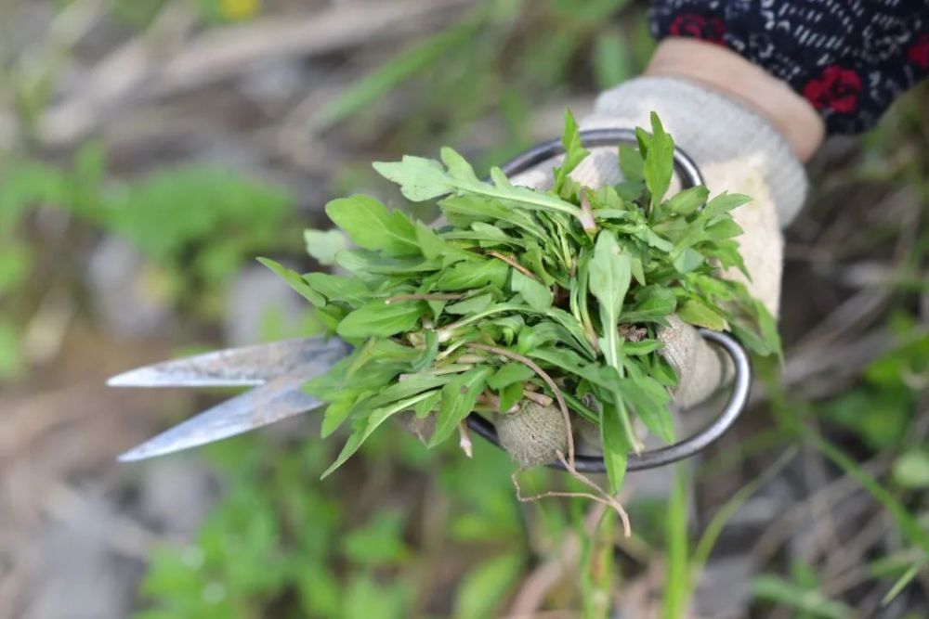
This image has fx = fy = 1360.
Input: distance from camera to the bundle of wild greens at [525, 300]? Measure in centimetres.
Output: 37.6 cm
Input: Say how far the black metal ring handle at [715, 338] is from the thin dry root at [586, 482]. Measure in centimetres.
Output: 7.1 cm
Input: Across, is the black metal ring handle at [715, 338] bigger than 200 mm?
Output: No
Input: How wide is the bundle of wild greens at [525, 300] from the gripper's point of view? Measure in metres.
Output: 0.083 m
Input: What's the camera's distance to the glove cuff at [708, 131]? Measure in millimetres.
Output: 445 mm
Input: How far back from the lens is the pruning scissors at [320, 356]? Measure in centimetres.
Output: 43.5 cm
